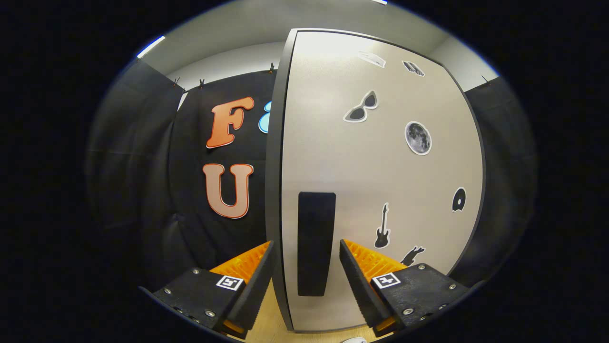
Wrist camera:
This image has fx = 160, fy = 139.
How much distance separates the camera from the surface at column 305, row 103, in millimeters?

166 millimeters

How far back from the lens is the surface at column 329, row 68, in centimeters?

17.1 centimeters

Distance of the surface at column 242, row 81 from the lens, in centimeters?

71.0 centimeters

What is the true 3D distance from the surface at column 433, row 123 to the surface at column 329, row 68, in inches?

7.1 inches

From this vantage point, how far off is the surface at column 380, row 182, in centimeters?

15.9 centimeters

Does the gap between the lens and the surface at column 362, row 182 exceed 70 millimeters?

Yes

